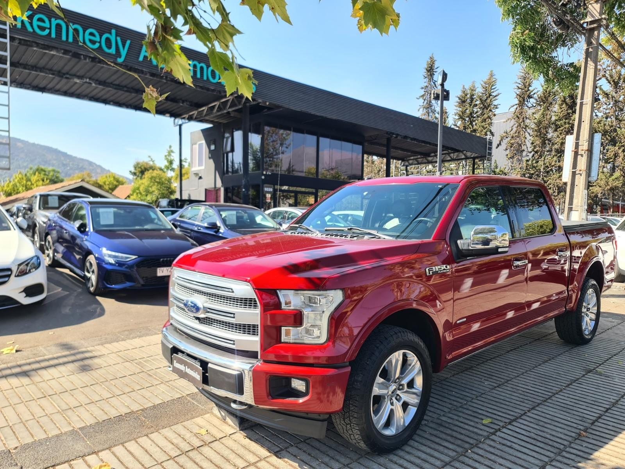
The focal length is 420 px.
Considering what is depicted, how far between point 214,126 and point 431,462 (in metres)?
27.5

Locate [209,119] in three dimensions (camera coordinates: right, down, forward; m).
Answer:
(-6.45, -7.15, 26.19)

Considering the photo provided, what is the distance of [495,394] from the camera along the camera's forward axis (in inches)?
152

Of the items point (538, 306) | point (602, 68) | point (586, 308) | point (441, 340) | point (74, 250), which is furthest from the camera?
point (602, 68)

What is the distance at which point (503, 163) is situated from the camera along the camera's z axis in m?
57.5

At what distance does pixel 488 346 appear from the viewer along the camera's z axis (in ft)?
12.2

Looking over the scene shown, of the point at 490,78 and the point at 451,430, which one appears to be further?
the point at 490,78

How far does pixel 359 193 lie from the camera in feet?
13.8

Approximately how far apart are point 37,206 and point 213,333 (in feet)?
40.1

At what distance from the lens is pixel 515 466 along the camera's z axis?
2742 mm

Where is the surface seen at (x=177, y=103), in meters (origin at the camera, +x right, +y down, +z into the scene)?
(-7.39, -7.13, 22.91)

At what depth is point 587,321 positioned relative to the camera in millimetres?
5309

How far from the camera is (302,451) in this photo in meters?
2.88

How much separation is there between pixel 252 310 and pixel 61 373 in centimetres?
273

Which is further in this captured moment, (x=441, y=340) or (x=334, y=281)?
(x=441, y=340)

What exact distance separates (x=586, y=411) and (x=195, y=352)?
3296 mm

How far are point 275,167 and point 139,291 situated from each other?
57.0ft

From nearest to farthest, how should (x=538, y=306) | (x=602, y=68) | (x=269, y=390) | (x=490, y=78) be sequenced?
(x=269, y=390)
(x=538, y=306)
(x=602, y=68)
(x=490, y=78)

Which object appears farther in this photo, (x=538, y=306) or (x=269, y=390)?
(x=538, y=306)

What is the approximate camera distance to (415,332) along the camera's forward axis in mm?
3111

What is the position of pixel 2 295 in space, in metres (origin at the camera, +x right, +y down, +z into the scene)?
(-4.00, 0.79, 5.41)

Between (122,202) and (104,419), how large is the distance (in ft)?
19.9

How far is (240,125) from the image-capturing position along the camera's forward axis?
25328mm
